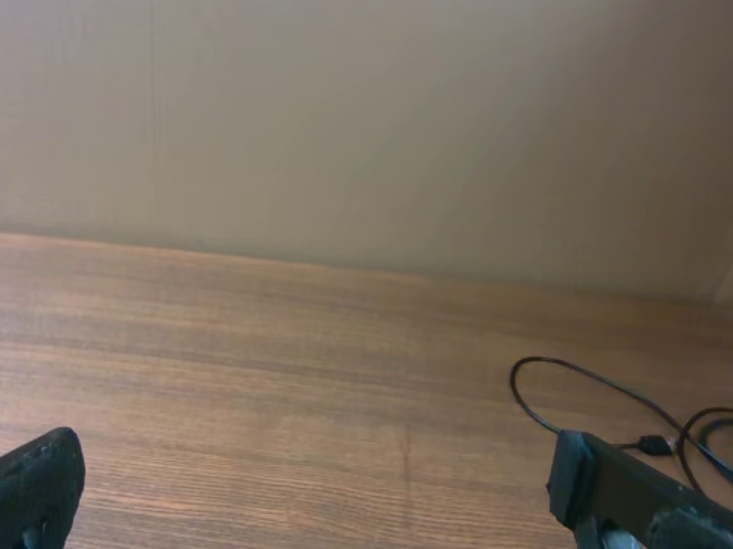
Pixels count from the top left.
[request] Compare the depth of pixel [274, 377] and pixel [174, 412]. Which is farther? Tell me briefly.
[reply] Comparing how far pixel [274, 377] and pixel [174, 412] are from the camera, the farther is pixel [274, 377].
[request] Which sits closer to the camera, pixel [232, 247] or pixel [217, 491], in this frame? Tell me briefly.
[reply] Of pixel [232, 247] and pixel [217, 491], the lower depth value goes to pixel [217, 491].
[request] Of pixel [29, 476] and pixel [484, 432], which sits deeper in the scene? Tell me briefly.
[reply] Measured from the camera, the farther of pixel [29, 476] and pixel [484, 432] is pixel [484, 432].
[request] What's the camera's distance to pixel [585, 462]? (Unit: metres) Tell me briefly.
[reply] In camera coordinates, pixel [585, 462] has a depth of 0.090 m.
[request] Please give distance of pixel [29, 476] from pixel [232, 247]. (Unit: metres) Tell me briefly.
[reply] Straight-line distance, pixel [29, 476] to pixel [232, 247]: 0.580 m.
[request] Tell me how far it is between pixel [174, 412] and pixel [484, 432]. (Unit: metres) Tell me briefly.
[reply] As the crow flies, pixel [174, 412] to pixel [484, 432] is 0.238 m.
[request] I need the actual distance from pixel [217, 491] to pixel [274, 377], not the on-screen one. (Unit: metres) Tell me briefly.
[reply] The straight-line distance between pixel [217, 491] and pixel [274, 377] is 0.123 m.
